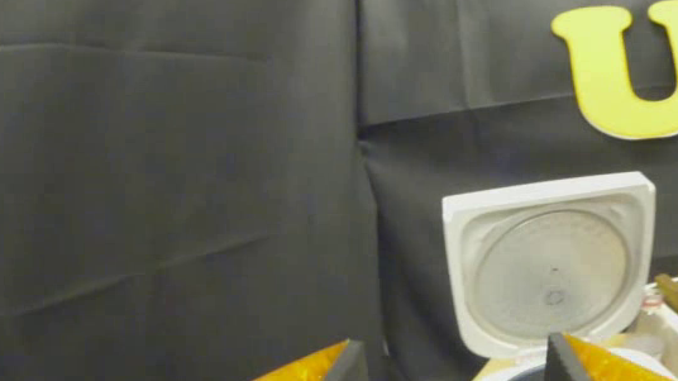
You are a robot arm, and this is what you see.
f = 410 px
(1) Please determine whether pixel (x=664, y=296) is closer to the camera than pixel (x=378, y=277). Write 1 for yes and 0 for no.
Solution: 1
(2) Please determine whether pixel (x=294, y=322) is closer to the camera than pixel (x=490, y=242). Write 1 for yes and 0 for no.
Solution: 0
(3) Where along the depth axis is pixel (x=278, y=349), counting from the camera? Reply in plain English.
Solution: Measured from the camera, pixel (x=278, y=349) is 31.8 in away.
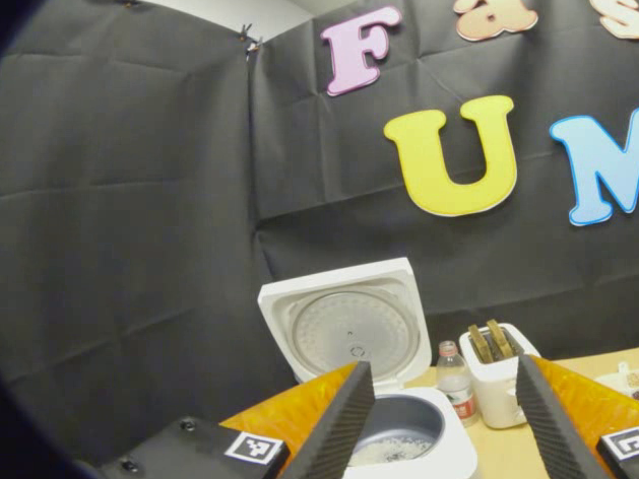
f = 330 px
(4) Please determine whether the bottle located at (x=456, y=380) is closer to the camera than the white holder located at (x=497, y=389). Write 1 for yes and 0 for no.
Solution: 0
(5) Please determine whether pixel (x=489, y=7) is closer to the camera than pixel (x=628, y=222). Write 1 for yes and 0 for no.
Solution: 0
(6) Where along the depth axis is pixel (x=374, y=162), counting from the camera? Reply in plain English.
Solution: Measured from the camera, pixel (x=374, y=162) is 35.3 in away.
